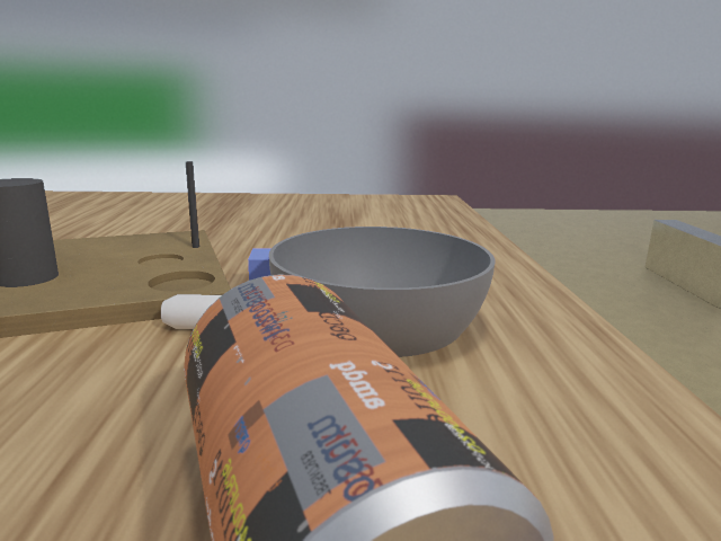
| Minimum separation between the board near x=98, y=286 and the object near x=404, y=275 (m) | 0.032 |
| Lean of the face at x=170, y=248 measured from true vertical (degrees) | 89 |
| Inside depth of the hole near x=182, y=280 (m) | 0.006 |
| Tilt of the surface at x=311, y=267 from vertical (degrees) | 20 |
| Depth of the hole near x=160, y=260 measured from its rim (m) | 0.003 |
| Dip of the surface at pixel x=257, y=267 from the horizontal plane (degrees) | 90 |
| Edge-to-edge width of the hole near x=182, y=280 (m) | 0.041 |
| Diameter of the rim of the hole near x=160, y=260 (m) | 0.031 |
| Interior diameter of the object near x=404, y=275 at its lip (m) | 0.124 |
